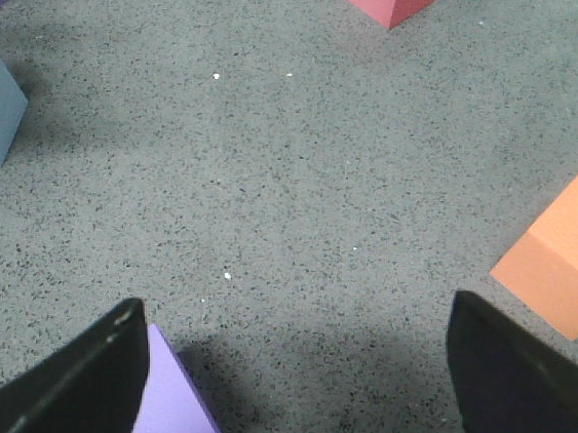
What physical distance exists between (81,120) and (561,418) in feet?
1.217

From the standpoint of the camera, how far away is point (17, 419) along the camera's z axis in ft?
0.235

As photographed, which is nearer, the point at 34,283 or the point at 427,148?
the point at 34,283

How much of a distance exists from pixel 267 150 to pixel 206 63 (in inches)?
3.88

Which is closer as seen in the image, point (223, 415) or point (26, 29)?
point (223, 415)

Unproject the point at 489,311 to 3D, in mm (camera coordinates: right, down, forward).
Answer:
(38, 18, 96)

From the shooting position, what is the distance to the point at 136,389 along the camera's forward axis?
0.340 feet

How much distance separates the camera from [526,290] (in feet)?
1.001

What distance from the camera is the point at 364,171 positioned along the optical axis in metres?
0.359

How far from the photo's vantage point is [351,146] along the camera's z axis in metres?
0.369

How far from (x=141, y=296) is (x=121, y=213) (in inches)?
2.38

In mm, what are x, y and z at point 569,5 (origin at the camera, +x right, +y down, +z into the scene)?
(252, -190, 447)

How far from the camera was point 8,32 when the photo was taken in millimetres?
415

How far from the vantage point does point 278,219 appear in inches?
13.35

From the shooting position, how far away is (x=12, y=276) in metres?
0.317

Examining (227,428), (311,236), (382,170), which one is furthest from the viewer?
(382,170)

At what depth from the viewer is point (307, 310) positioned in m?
0.311

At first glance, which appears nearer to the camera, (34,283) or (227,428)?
(227,428)

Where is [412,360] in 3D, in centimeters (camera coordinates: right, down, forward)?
(7.2, 8.4, 29.8)

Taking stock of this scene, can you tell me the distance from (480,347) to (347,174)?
0.876ft

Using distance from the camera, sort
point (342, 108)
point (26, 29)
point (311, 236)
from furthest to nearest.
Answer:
point (26, 29) → point (342, 108) → point (311, 236)

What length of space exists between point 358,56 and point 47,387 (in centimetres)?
37.9

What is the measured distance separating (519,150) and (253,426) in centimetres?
26.5
